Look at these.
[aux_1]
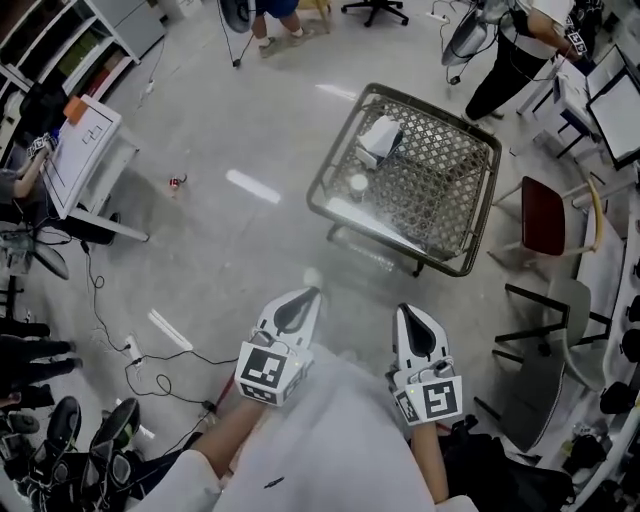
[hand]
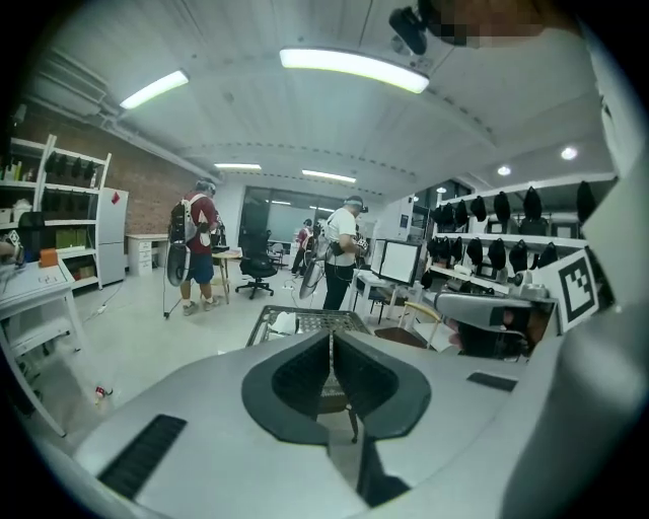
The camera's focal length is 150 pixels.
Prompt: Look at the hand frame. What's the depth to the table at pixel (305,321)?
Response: 0.87 m.

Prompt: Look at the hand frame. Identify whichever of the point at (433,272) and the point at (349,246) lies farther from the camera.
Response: The point at (433,272).

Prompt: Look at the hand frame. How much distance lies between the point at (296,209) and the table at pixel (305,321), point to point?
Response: 4.75 m.

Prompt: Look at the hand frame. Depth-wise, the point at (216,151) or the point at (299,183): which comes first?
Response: The point at (216,151).

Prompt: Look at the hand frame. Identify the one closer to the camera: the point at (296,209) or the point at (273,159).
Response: The point at (273,159).

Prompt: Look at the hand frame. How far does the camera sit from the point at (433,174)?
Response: 2.67 m.

